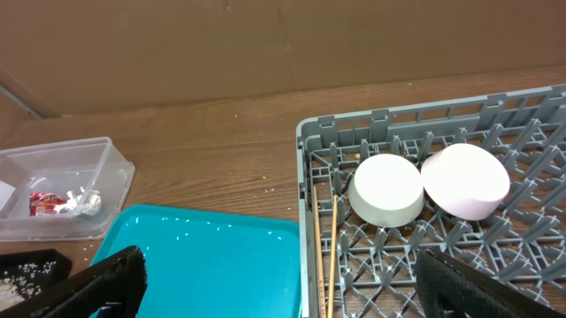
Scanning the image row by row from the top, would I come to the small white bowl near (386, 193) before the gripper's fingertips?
Yes.
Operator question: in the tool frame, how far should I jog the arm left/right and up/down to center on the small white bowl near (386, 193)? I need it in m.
You'd move 0.15 m to the right and 0.15 m down.
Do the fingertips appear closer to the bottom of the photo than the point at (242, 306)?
No.
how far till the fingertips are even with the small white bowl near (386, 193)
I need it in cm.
Roughly 29 cm.
